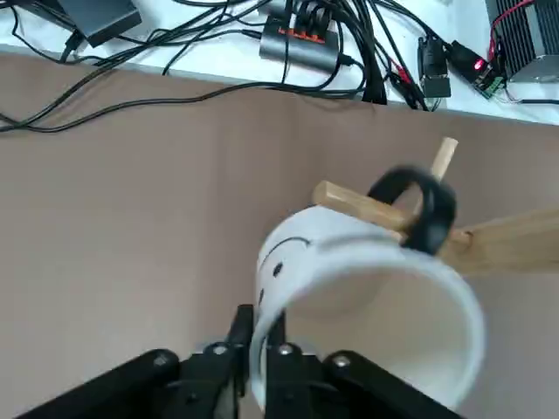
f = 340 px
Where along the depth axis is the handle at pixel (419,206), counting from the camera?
About 136 millimeters.
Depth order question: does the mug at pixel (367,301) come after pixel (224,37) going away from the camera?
No.
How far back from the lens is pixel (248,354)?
About 129 millimeters.
